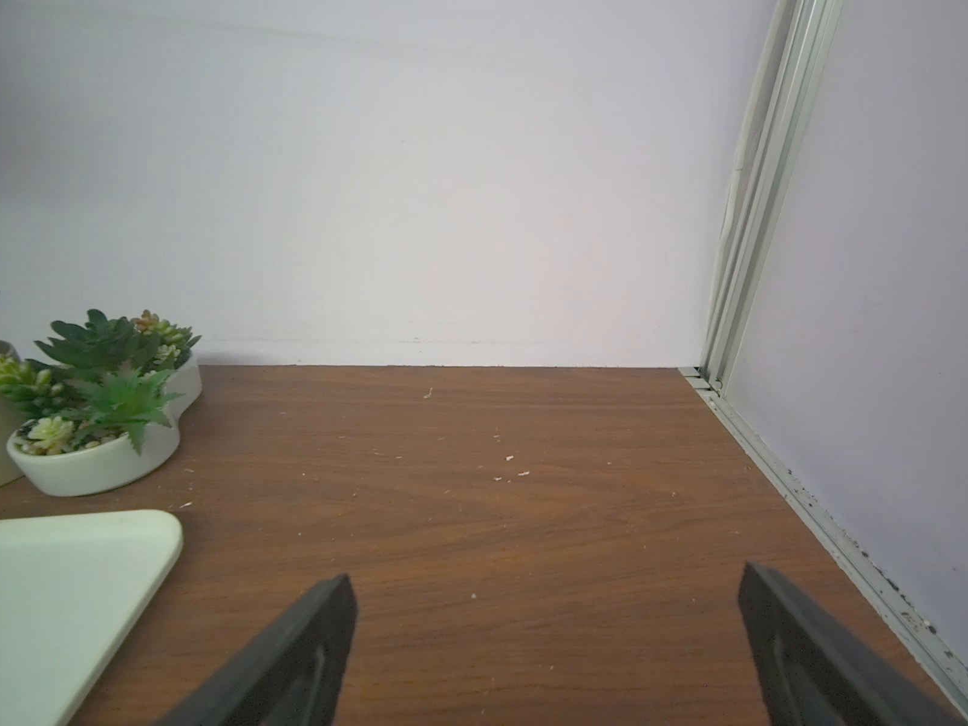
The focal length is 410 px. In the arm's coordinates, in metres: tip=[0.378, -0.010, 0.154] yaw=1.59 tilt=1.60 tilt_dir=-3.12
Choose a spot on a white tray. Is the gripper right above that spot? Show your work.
White tray: pixel (69, 608)
Where the gripper would land: below the image
Offset right in the image ≈ -0.253 m
Offset up in the image ≈ 0.080 m
Image right, in the arm's axes = (cos(yaw), sin(yaw)) = (cos(1.59), sin(1.59)) = (-0.019, 1.000)
Image up, in the arm's axes = (-sin(yaw), cos(yaw)) = (-1.000, -0.019)
Move = offset right × image right + offset up × image up = -0.253 × (-0.019, 1.000) + 0.080 × (-1.000, -0.019) = (-0.075, -0.255) m
Target = tip + move = (0.378, -0.010) + (-0.075, -0.255) = (0.303, -0.265) m
Length of the move = √((-0.075)² + (-0.255)²) = 0.266 m
Lined up (within 0.02 m)? 0.266 ≥ 0.02, so no
